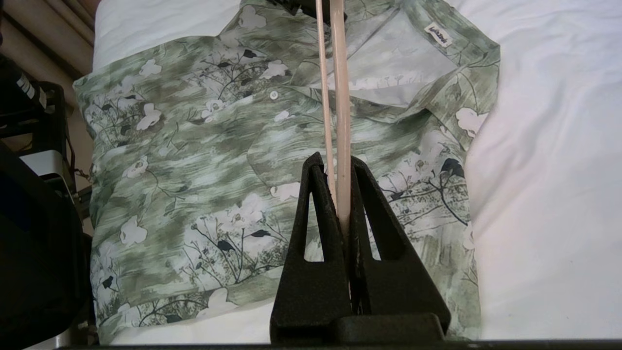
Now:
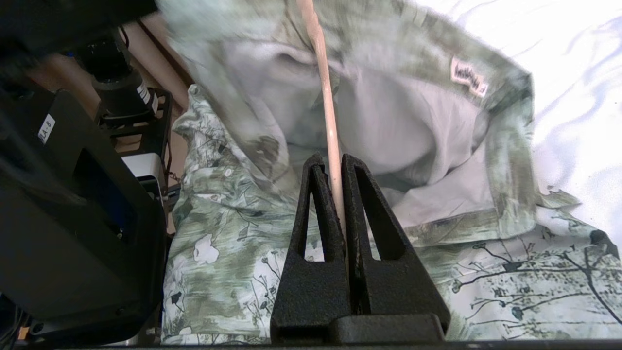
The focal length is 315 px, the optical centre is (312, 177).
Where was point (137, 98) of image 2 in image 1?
[19, 92]
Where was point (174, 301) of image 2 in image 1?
[107, 285]
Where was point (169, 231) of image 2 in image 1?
[85, 229]
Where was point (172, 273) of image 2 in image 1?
[99, 261]
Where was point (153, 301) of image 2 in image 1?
[80, 297]
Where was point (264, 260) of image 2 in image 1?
[193, 227]
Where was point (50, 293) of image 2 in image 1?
out of view
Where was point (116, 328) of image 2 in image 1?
[43, 328]
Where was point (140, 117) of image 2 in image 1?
[26, 114]
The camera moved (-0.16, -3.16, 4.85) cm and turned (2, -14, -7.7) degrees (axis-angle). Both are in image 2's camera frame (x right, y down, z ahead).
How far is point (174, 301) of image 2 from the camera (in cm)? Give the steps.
Same point in image 1: (107, 285)
Lens distortion: small
Corrected for the turn = (107, 285) rotated by (-2, 14, 7.7) degrees = (190, 263)
Disparity in y = 263 - 301 = -38 px
Pixels from centre = 263 - 177 = 86 px
Depth = (focal length * move down - pixels from centre * move ahead) / disparity = (315 * (-3.16) - 86 * 4.85) / (-38) = (-995.4 - 417.1) / (-38) = -1412.5 / (-38) = 37.2 cm
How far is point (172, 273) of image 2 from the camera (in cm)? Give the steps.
Same point in image 1: (99, 261)
Lens distortion: small
Corrected for the turn = (99, 261) rotated by (-2, 14, 7.7) degrees = (187, 241)
Disparity in y = 241 - 273 = -32 px
Pixels from centre = 241 - 177 = 64 px
Depth = (focal length * move down - pixels from centre * move ahead) / disparity = (315 * (-3.16) - 64 * 4.85) / (-32) = (-995.4 - 310.4) / (-32) = -1305.8 / (-32) = 40.8 cm
